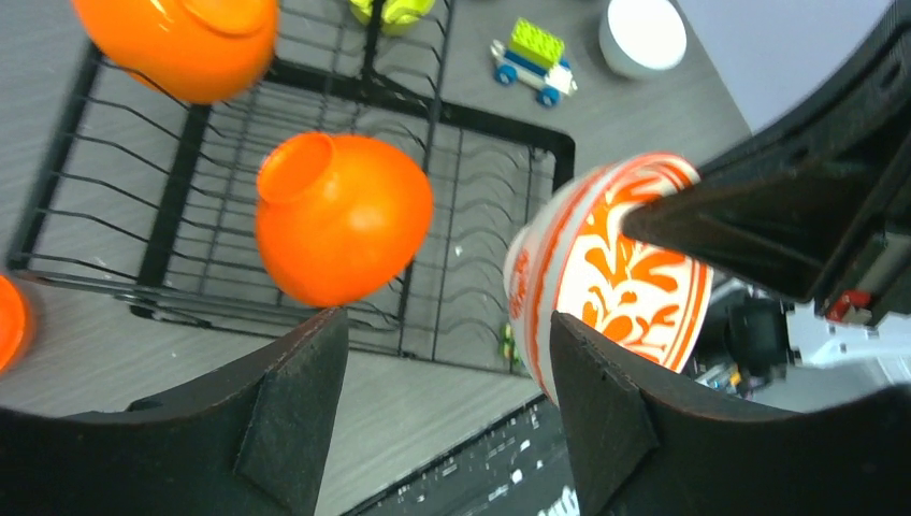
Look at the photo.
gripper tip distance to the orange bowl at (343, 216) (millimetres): 114
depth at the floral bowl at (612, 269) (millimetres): 230
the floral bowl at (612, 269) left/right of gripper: right
